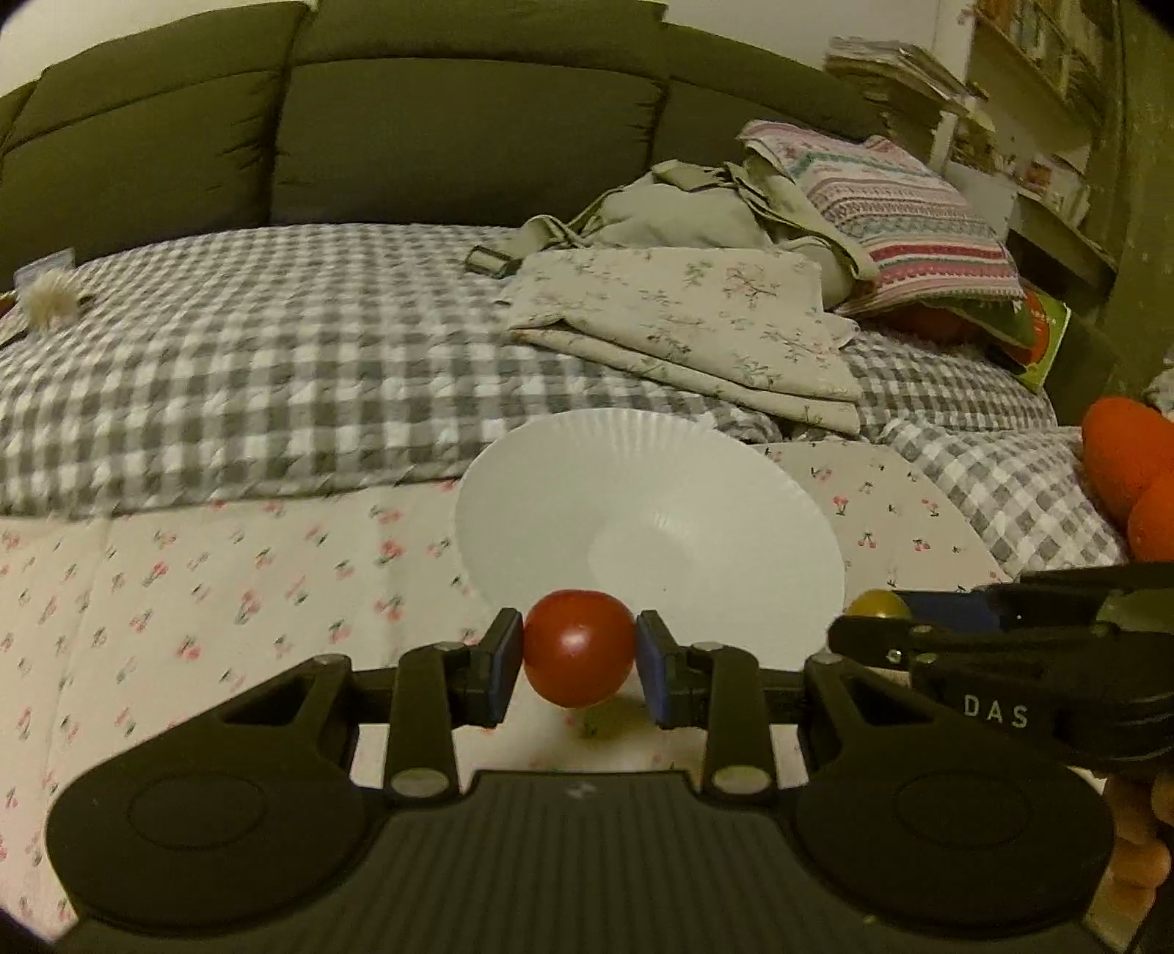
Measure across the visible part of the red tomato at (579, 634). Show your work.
Real size: about 3.4 cm
Endpoints: (578, 709), (581, 590)
Size in pixels = sqrt((581 - 578)^2 + (709 - 590)^2) = 119 px
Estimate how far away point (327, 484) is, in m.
0.306
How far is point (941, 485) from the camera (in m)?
0.365
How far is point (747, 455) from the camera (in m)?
0.341
